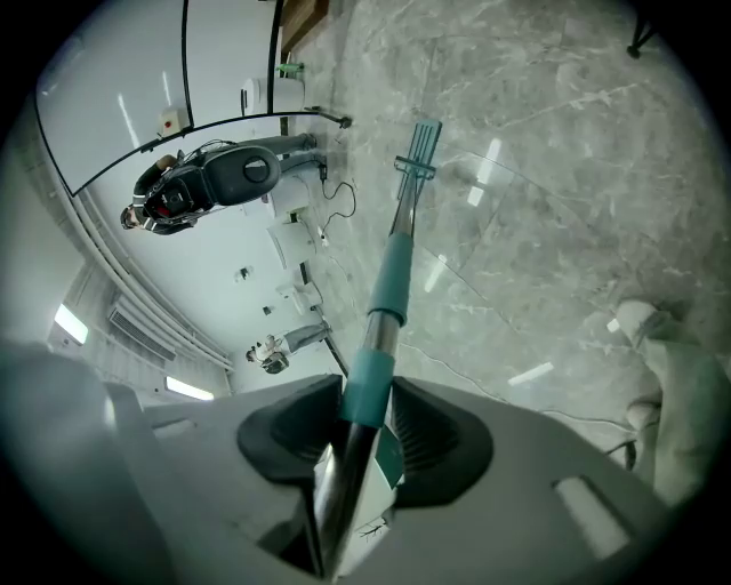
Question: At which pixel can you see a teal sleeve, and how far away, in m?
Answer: column 369, row 387, 0.10 metres

